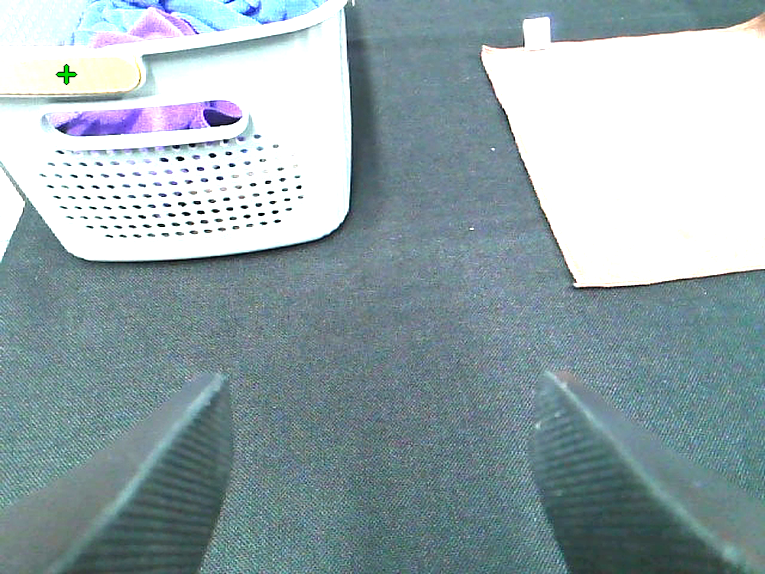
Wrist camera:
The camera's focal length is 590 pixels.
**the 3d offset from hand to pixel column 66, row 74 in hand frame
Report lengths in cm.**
Left 16.7 cm / up 5.2 cm / forward 23.9 cm

